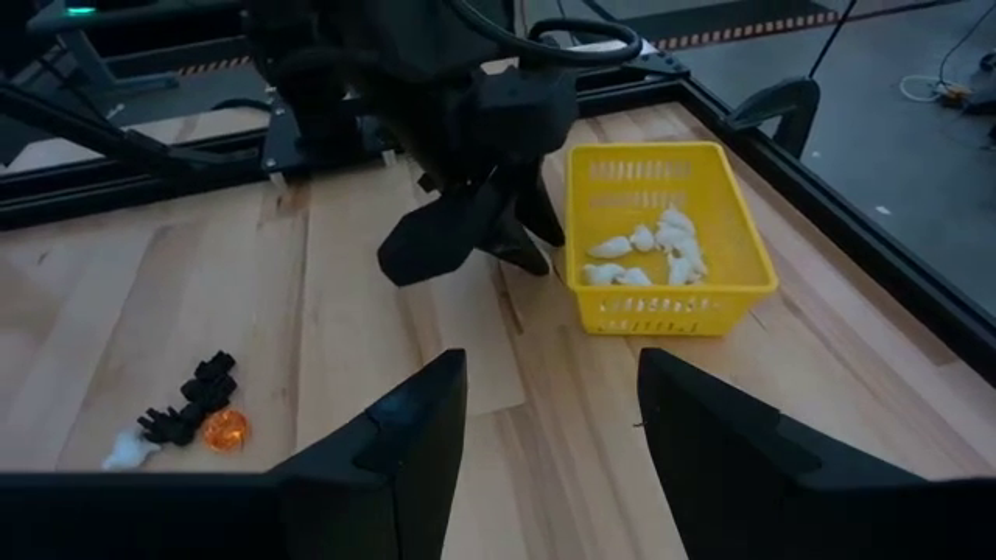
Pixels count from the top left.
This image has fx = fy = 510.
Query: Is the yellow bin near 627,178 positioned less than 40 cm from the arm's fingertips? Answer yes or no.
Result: yes
